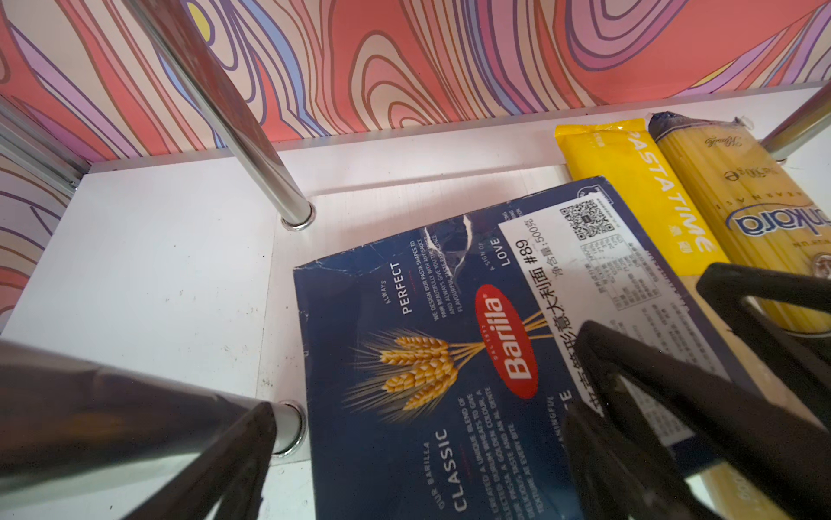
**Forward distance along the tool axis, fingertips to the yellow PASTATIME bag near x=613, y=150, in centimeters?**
20.4 centimeters.

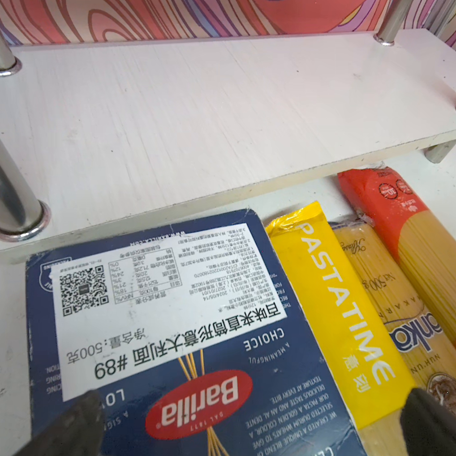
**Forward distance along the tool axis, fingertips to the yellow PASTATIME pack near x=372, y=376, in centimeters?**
7.8 centimeters.

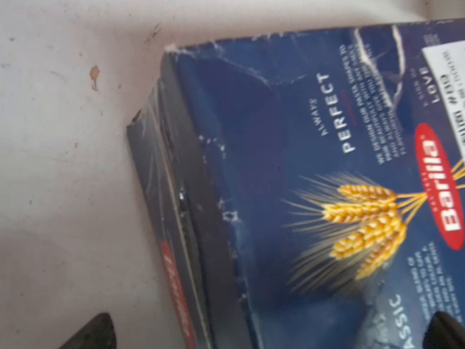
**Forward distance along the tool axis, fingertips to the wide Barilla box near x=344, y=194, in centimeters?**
2.9 centimeters.

